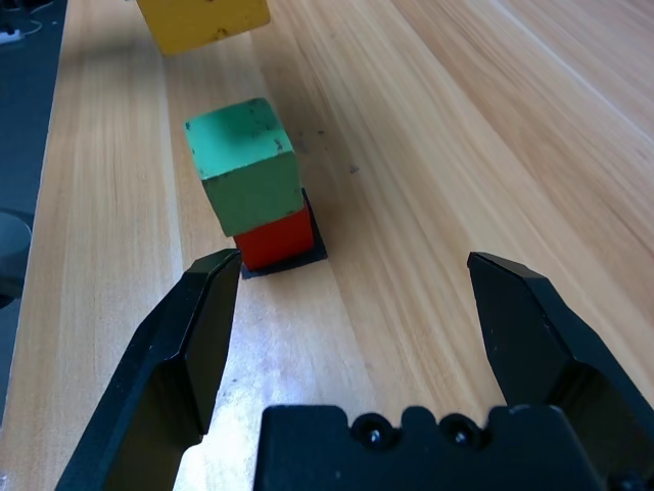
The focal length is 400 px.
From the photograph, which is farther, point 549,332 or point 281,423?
point 549,332

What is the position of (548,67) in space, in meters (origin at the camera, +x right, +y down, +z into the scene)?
(0.171, -0.135, 0.301)

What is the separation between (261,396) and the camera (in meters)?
0.181

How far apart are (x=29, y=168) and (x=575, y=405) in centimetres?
148.7

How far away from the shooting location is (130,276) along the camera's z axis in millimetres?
217

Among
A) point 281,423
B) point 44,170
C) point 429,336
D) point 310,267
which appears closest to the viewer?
point 281,423

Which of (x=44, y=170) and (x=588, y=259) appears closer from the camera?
(x=588, y=259)

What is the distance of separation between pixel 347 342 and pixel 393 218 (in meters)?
0.079

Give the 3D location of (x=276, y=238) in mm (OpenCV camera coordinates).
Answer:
(-23, -4, 203)

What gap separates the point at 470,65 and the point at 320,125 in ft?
0.428

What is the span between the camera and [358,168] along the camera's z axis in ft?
0.842

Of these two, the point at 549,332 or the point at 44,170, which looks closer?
the point at 549,332

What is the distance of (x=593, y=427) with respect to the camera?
0.255 ft

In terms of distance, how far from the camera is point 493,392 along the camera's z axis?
6.78 inches

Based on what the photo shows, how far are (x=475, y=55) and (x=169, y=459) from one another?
0.340m

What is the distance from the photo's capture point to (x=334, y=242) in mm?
226

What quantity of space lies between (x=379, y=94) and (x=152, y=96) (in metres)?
0.166

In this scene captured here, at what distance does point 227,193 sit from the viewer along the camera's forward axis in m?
0.163

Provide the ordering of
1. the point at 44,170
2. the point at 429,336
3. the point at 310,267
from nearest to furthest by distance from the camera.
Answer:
1. the point at 429,336
2. the point at 310,267
3. the point at 44,170

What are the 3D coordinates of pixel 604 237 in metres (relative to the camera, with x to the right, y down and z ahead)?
(0.149, -0.004, 0.211)

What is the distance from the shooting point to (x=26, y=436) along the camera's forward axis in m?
0.176

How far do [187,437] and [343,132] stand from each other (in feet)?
0.748

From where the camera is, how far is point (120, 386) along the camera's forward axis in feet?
0.233
